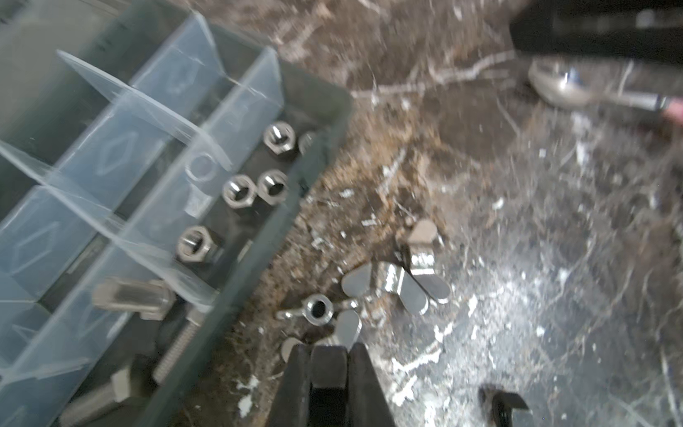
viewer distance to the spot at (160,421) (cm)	14.9
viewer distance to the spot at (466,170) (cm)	22.3
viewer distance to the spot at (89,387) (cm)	17.4
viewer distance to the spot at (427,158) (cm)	22.5
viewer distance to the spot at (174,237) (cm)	18.2
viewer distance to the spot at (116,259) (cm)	14.4
